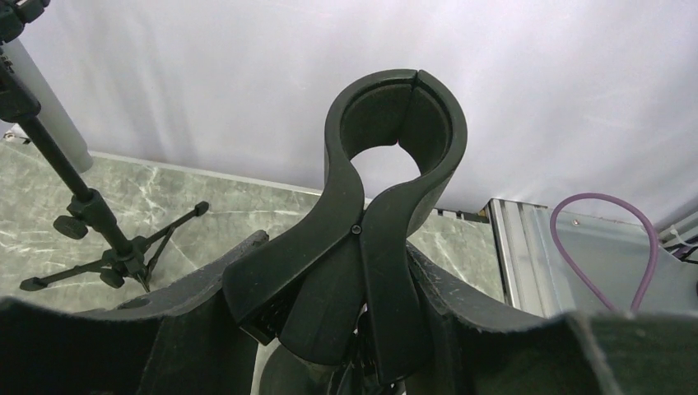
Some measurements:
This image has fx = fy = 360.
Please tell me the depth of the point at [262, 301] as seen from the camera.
91 mm

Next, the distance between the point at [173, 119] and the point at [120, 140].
104 mm

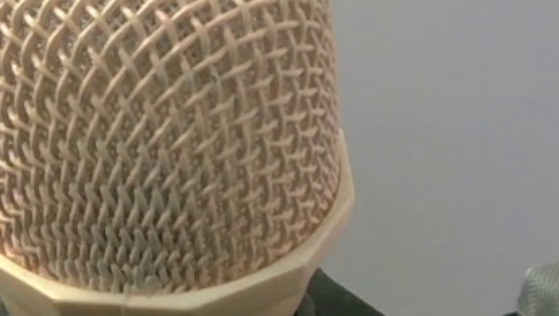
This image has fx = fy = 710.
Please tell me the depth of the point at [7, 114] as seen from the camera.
65 mm

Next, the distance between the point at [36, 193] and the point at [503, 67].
659 mm

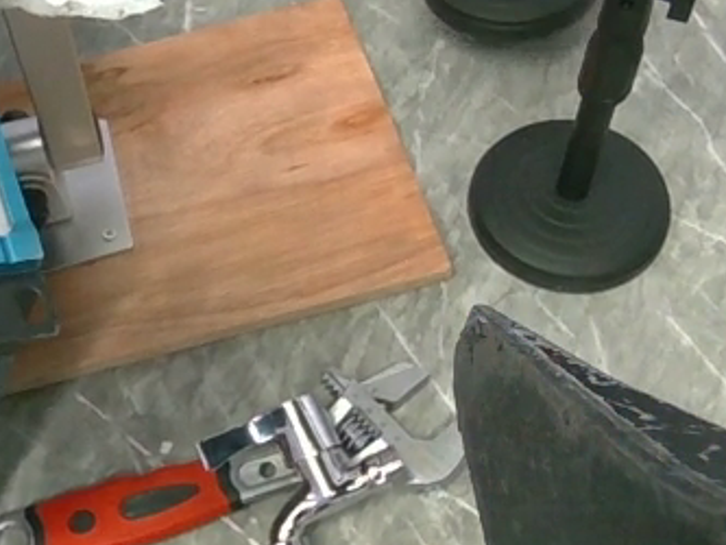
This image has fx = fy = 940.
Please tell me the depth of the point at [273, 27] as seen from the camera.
619 mm

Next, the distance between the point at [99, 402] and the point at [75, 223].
109 mm

